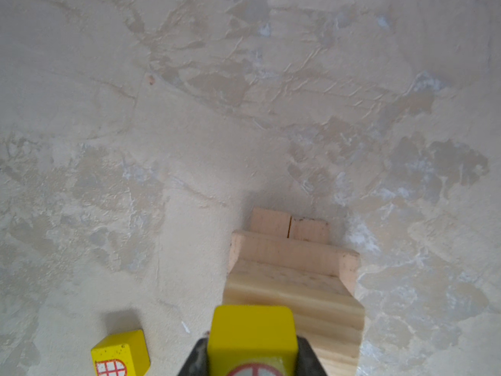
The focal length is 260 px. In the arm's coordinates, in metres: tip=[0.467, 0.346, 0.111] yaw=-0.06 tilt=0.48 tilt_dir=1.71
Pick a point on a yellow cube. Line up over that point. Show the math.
Yellow cube: at (253, 353)
Where the gripper would land: (249, 357)
Gap right in the picture ≈ 0.003 m
Gap up in the picture ≈ 0.007 m
Picture right, in the arm's axes = (cos(yaw), sin(yaw)) = (cos(-0.06), sin(-0.06)) = (0.998, -0.060)
Picture up, in the arm's axes = (-sin(yaw), cos(yaw)) = (0.060, 0.998)
Move = gap right × picture right + gap up × picture up = 0.003 × (0.998, -0.060) + 0.007 × (0.060, 0.998) = (0.003, 0.007) m
Goal = tip + move = (0.467, 0.346) + (0.003, 0.007) = (0.470, 0.353) m
Distance to move = √(0.003² + 0.007²) = 0.008 m
Lined up already (within 0.02 m)? 0.008 < 0.02, so yes
